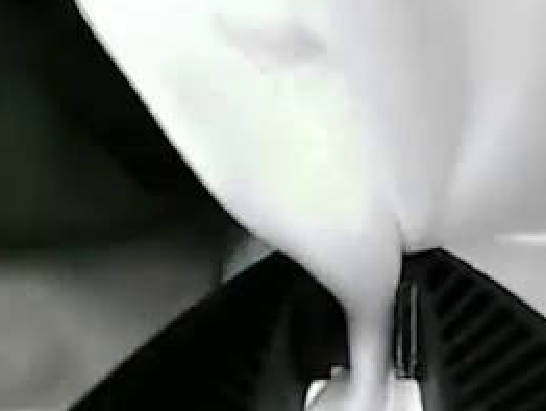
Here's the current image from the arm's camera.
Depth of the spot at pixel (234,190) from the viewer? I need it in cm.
Roughly 13 cm
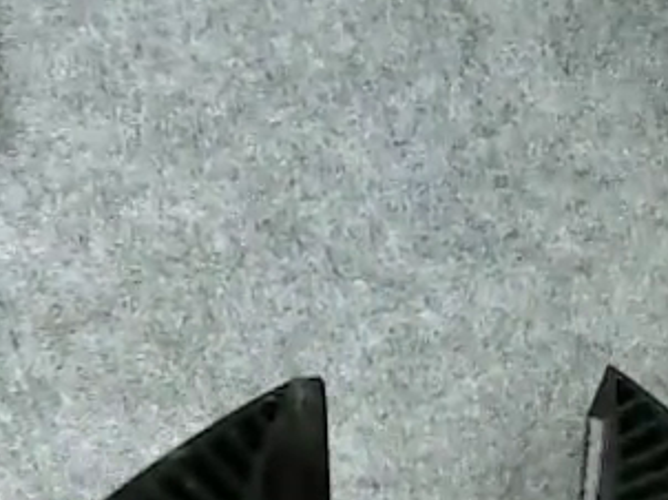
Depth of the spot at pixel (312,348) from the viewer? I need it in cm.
Roughly 24 cm
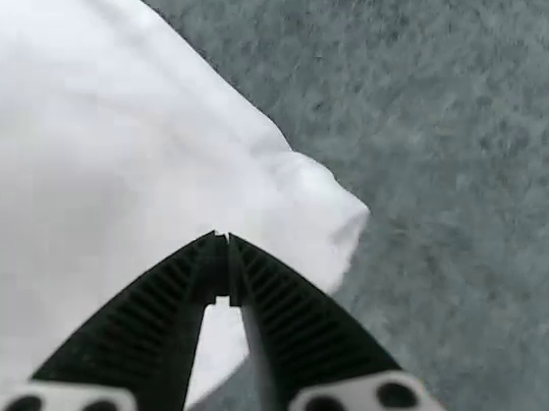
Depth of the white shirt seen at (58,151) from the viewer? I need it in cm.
Roughly 17 cm
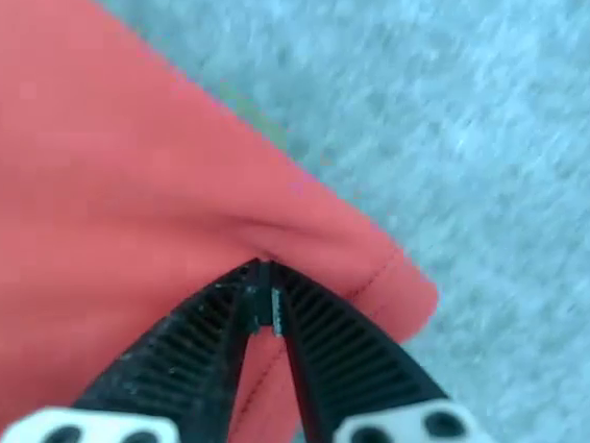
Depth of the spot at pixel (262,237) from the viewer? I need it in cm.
Roughly 12 cm
